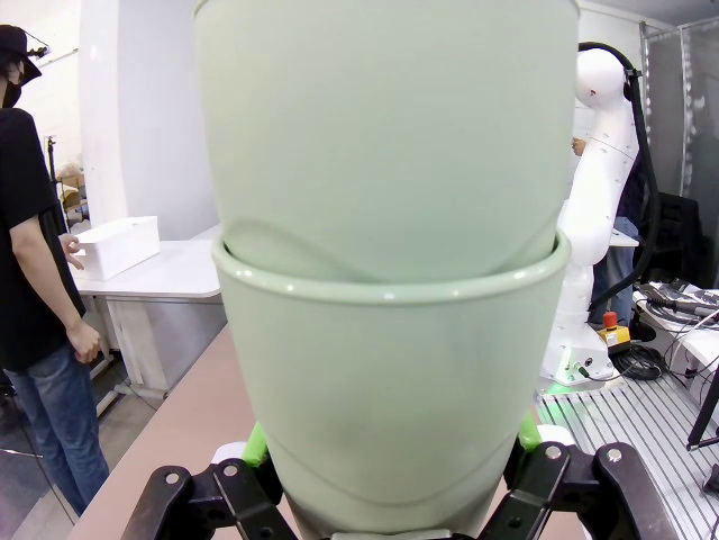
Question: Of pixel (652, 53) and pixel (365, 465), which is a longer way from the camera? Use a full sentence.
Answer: Between pixel (365, 465) and pixel (652, 53), the one that lies farther from the camera is pixel (652, 53).

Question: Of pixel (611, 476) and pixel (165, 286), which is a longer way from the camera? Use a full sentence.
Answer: Between pixel (165, 286) and pixel (611, 476), the one that lies farther from the camera is pixel (165, 286).

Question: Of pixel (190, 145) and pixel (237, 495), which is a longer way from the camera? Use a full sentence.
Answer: Between pixel (237, 495) and pixel (190, 145), the one that lies farther from the camera is pixel (190, 145).

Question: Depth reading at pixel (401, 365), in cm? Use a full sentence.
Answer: The distance between the lens and pixel (401, 365) is 6.7 centimeters.

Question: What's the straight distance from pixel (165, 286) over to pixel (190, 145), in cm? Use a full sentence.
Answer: The distance of pixel (165, 286) from pixel (190, 145) is about 151.1 centimeters.

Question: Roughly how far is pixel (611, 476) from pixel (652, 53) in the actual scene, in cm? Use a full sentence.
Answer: The straight-line distance between pixel (611, 476) and pixel (652, 53) is 435.8 centimeters.

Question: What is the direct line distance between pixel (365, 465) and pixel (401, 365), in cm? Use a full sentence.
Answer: The real-world distance between pixel (365, 465) and pixel (401, 365) is approximately 2.8 centimeters.

